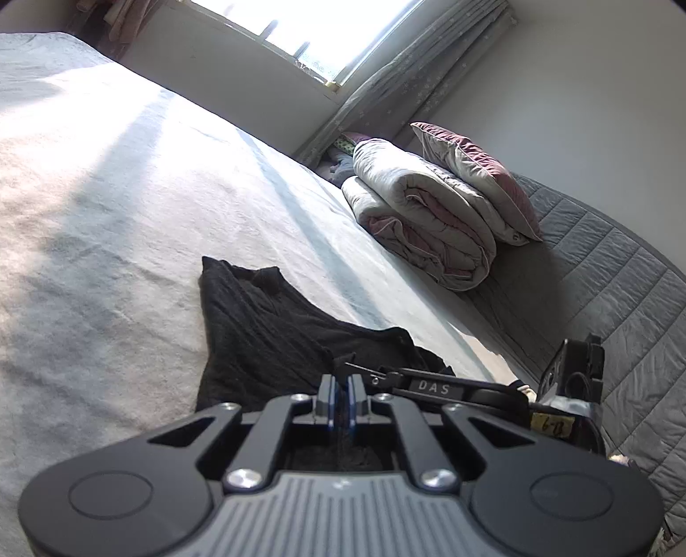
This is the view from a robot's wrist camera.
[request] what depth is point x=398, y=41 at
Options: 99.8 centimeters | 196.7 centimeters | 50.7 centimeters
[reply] 196.7 centimeters
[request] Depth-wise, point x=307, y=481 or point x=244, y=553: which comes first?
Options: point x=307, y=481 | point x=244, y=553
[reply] point x=244, y=553
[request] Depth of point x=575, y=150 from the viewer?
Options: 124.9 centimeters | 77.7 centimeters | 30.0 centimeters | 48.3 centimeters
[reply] 124.9 centimeters
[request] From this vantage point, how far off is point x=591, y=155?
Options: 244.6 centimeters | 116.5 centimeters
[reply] 116.5 centimeters
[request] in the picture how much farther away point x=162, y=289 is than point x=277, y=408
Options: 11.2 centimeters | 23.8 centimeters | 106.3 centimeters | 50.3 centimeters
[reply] 11.2 centimeters
